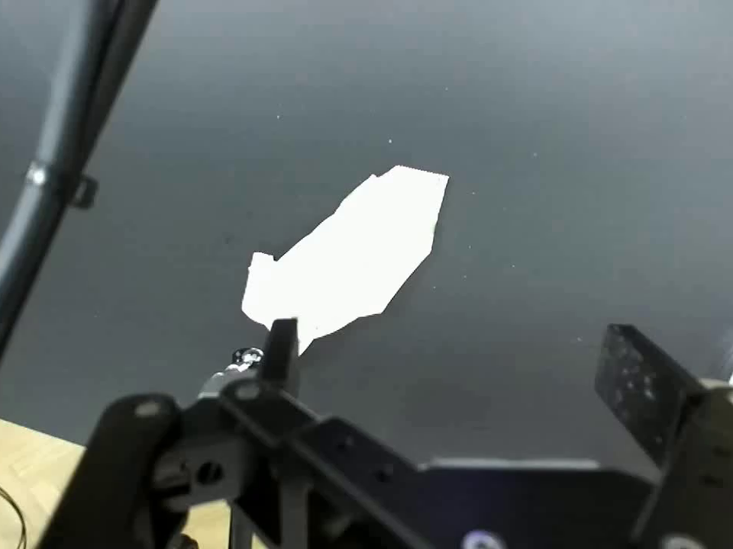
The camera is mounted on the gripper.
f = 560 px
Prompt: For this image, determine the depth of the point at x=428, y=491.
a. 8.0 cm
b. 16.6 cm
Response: a

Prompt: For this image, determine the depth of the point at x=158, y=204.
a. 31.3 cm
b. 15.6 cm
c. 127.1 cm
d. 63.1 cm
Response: d

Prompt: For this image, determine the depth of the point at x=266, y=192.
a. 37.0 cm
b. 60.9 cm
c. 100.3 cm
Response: b

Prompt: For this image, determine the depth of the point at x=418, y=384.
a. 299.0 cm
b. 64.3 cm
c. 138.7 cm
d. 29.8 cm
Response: b

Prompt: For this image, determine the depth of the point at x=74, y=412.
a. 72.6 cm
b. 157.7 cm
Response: a

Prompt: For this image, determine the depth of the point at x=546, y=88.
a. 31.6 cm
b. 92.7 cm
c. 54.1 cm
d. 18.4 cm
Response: c

